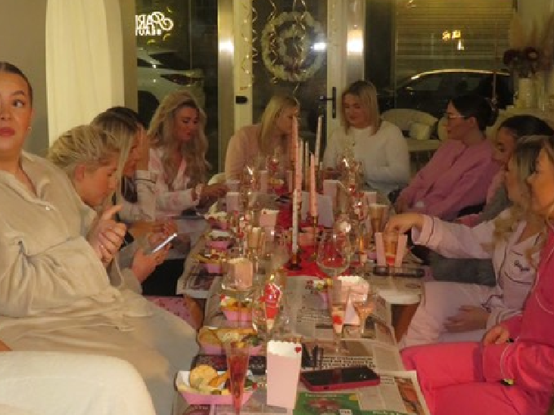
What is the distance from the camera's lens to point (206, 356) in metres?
2.02

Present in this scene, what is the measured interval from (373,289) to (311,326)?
14.0 inches

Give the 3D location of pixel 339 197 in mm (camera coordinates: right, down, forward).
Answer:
(307, -48, 4202)

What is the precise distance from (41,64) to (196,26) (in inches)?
156

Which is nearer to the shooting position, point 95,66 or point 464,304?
point 464,304

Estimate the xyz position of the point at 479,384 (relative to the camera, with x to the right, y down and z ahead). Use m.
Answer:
(0.59, 0.52, 2.52)

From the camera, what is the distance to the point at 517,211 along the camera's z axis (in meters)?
3.14

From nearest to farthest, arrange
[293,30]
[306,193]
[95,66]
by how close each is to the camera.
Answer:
[306,193]
[95,66]
[293,30]

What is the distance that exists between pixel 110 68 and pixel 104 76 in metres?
0.09

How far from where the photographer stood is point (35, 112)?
447 cm

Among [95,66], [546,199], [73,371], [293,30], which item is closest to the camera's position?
[73,371]

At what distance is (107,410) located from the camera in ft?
6.20

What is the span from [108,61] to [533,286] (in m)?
4.26

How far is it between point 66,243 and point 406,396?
4.32 ft

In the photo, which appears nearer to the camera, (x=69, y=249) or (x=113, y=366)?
(x=113, y=366)

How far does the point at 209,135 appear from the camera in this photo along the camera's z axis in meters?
8.58

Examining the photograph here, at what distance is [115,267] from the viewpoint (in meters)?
3.13

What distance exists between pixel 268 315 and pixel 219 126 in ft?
21.1

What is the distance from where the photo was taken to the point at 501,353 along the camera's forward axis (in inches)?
95.5

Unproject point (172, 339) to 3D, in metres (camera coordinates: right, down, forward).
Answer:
(-0.35, 0.44, 2.82)

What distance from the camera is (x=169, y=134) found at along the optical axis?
16.4 ft

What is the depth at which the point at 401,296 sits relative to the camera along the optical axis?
272 cm

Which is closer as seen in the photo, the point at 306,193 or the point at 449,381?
the point at 449,381
